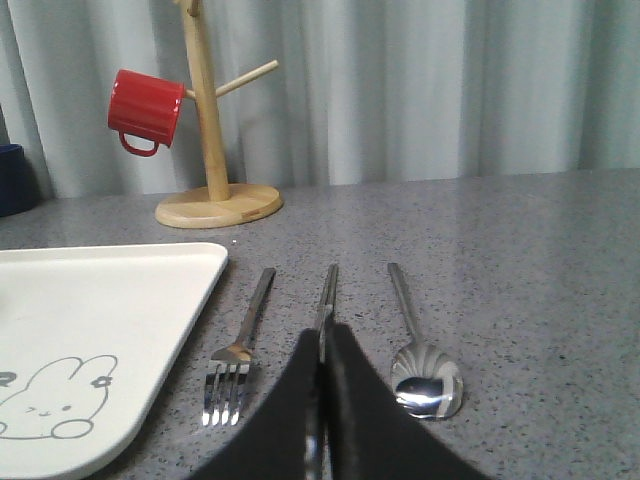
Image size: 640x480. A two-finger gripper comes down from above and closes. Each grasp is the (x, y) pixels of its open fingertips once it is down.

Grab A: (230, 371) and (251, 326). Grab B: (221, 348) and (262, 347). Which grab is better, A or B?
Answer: B

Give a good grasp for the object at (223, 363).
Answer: [[221, 342], [265, 340]]

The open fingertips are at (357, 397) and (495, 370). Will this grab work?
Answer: Yes

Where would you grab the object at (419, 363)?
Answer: [[375, 399], [464, 358]]

